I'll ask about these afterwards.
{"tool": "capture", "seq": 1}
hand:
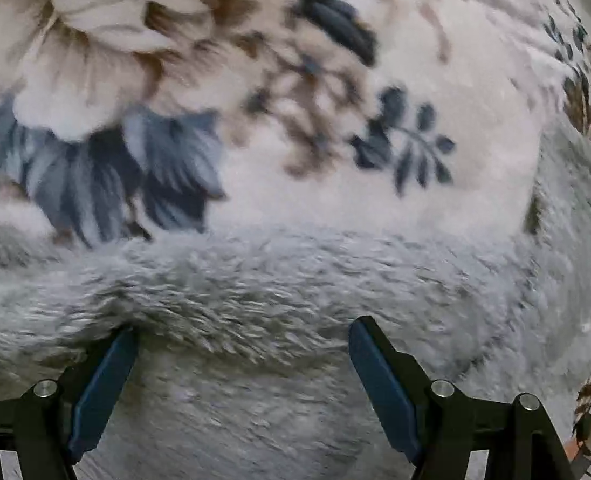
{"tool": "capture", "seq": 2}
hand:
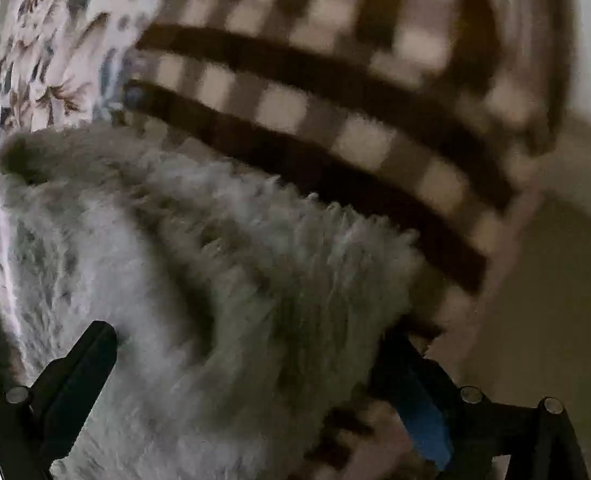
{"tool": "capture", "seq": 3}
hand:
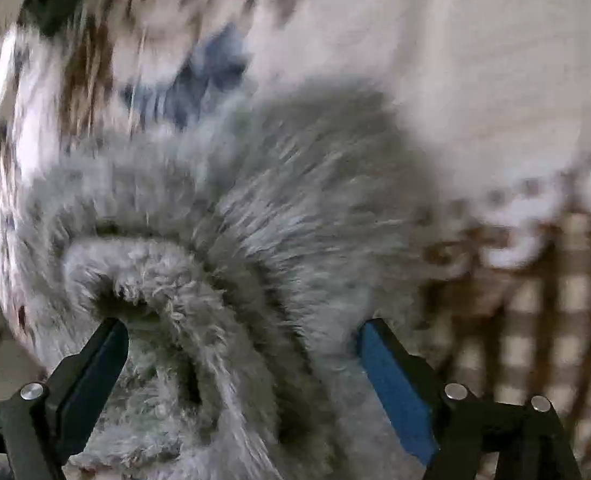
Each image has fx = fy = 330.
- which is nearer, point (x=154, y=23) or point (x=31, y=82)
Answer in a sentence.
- Comparing point (x=154, y=23) with point (x=31, y=82), the nearer to the camera is point (x=154, y=23).
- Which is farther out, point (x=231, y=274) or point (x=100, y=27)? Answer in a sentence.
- Of point (x=231, y=274) and point (x=100, y=27), the more remote from the camera is point (x=100, y=27).
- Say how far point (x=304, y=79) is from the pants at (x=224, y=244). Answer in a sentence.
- From point (x=304, y=79) to the pants at (x=224, y=244) it is 11.6 centimetres.
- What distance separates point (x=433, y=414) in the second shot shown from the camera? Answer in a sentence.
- Point (x=433, y=414) in the second shot shown appears at a camera distance of 7.6 centimetres.
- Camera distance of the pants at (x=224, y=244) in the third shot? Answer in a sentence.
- The pants at (x=224, y=244) in the third shot sits 12.7 centimetres from the camera.
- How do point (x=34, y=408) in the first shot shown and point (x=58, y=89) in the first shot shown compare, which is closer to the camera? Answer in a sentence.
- Between point (x=34, y=408) in the first shot shown and point (x=58, y=89) in the first shot shown, the one closer to the camera is point (x=34, y=408) in the first shot shown.
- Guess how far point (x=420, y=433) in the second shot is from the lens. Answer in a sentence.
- From the look of it, point (x=420, y=433) in the second shot is 8.1 centimetres from the camera.
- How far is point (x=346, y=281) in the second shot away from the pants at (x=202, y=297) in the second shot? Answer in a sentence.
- The distance separating point (x=346, y=281) in the second shot and the pants at (x=202, y=297) in the second shot is roughly 4.9 centimetres.
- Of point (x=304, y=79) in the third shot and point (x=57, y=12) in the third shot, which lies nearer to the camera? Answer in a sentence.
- Between point (x=304, y=79) in the third shot and point (x=57, y=12) in the third shot, the one that comes first in depth is point (x=304, y=79) in the third shot.
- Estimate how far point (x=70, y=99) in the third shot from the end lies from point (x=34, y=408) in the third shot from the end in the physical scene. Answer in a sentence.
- The distance from point (x=34, y=408) in the third shot from the end to point (x=70, y=99) in the third shot from the end is 13.2 centimetres.
